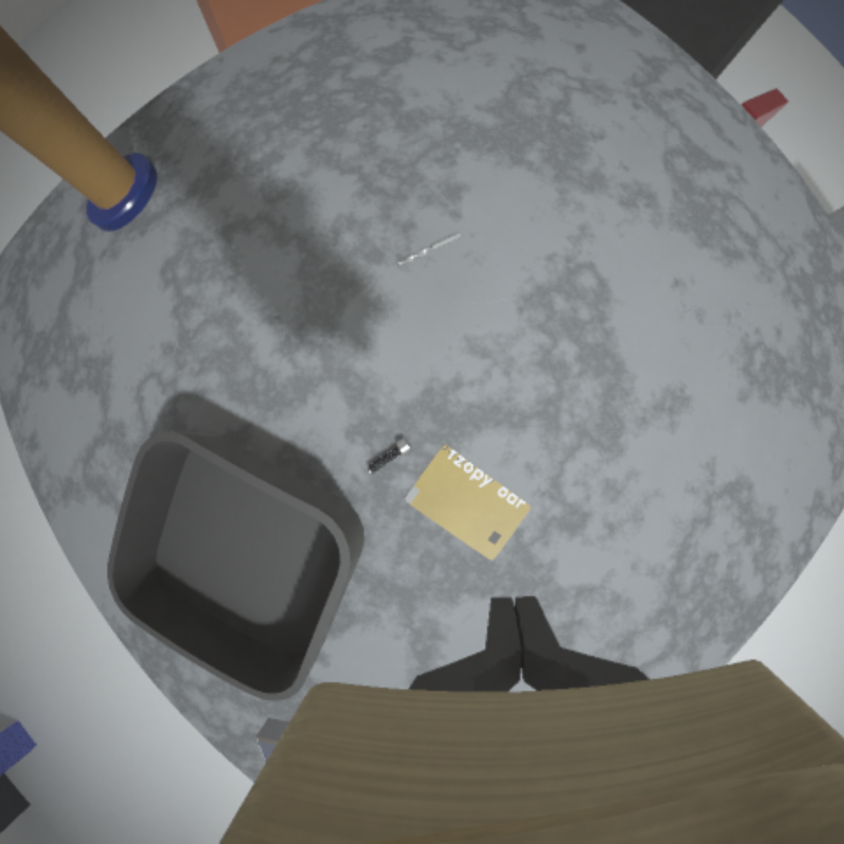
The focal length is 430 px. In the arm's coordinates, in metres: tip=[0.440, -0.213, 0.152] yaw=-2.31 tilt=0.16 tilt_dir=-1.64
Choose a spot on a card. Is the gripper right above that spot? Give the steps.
Card: at (468, 502)
Going straight down, the gripper lands at: (453, 505)
Gap right in the image ≈ 0.011 m
Gap up in the image ≈ 0.002 m
Image right, in the arm's axes = (cos(yaw), sin(yaw)) = (cos(-2.31), sin(-2.31)) = (-0.674, -0.739)
Image up, in the arm's axes = (-sin(yaw), cos(yaw)) = (0.739, -0.674)
Move = gap right × image right + gap up × image up = 0.011 × (-0.674, -0.739) + 0.002 × (0.739, -0.674) = (-0.006, -0.009) m
Goal = tip + move = (0.440, -0.213) + (-0.006, -0.009) = (0.434, -0.222) m
Distance to move = √((-0.006)² + (-0.009)²) = 0.011 m
Lined up (within 0.02 m)? 0.011 < 0.02, so yes
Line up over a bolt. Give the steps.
Bolt: at (391, 456)
Going straight down, the gripper lands at: (453, 505)
Gap right in the image ≈ -0.048 m
Gap up in the image ≈ 0.038 m
Image right, in the arm's axes = (cos(yaw), sin(yaw)) = (cos(-2.31), sin(-2.31)) = (-0.674, -0.739)
Image up, in the arm's axes = (-sin(yaw), cos(yaw)) = (0.739, -0.674)
Move = gap right × image right + gap up × image up = -0.048 × (-0.674, -0.739) + 0.038 × (0.739, -0.674) = (0.060, 0.010) m
Goal = tip + move = (0.440, -0.213) + (0.060, 0.010) = (0.500, -0.203) m
Distance to move = √(0.060² + 0.010²) = 0.061 m
Lined up before the move (within 0.02 m)? 0.061 ≥ 0.02, so no
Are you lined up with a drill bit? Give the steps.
Drill bit: at (433, 247)
Going straight down, the gripper lands at: (453, 505)
Gap right in the image ≈ -0.019 m
Gap up in the image ≈ 0.210 m
Image right, in the arm's axes = (cos(yaw), sin(yaw)) = (cos(-2.31), sin(-2.31)) = (-0.674, -0.739)
Image up, in the arm's axes = (-sin(yaw), cos(yaw)) = (0.739, -0.674)
Move = gap right × image right + gap up × image up = -0.019 × (-0.674, -0.739) + 0.210 × (0.739, -0.674) = (0.168, -0.127) m
Goal = tip + move = (0.440, -0.213) + (0.168, -0.127) = (0.608, -0.340) m
Distance to move = √(0.168² + (-0.127)²) = 0.211 m
Lined up (within 0.02 m)? 0.211 ≥ 0.02, so no
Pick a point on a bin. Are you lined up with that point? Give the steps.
Bin: at (231, 560)
Going straight down, the gripper lands at: (453, 505)
Gap right in the image ≈ -0.186 m
Gap up in the image ≈ -0.052 m
Image right, in the arm's axes = (cos(yaw), sin(yaw)) = (cos(-2.31), sin(-2.31)) = (-0.674, -0.739)
Image up, in the arm's axes = (-sin(yaw), cos(yaw)) = (0.739, -0.674)
Move = gap right × image right + gap up × image up = -0.186 × (-0.674, -0.739) + (-0.052) × (0.739, -0.674) = (0.087, 0.173) m
Goal = tip + move = (0.440, -0.213) + (0.087, 0.173) = (0.527, -0.040) m
Distance to move = √(0.087² + 0.173²) = 0.194 m
Lined up (within 0.02 m)? 0.194 ≥ 0.02, so no
